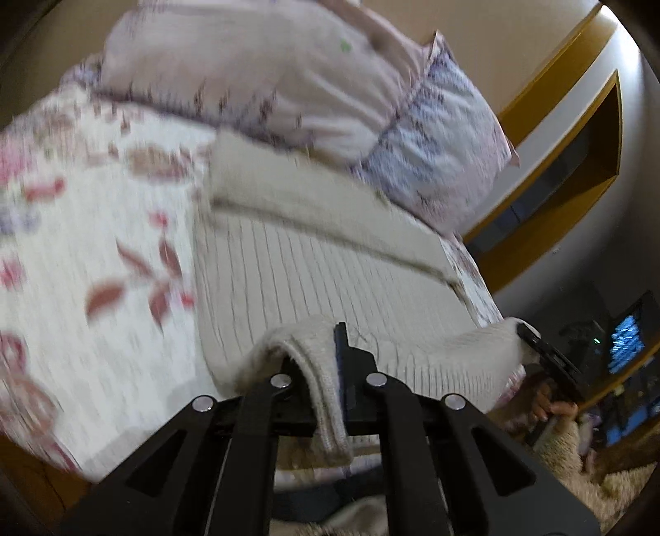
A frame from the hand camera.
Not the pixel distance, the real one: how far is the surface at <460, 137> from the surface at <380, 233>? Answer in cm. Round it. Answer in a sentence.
In the real scene, the surface at <460, 137> and the surface at <380, 233> are separated by 36 cm, point to point.
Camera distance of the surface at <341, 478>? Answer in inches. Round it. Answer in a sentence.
The estimated depth of the surface at <341, 478> from the camera is 5 in.
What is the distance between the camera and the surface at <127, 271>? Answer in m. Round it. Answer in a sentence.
Along the camera's viewing axis, the surface at <127, 271> is 0.12 m out.
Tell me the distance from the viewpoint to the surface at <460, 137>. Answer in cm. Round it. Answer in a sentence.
Looking through the camera, the surface at <460, 137> is about 48 cm away.
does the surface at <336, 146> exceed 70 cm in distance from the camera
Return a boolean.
false
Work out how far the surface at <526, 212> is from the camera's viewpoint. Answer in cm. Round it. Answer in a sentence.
In this image, the depth of the surface at <526, 212> is roughly 145 cm.
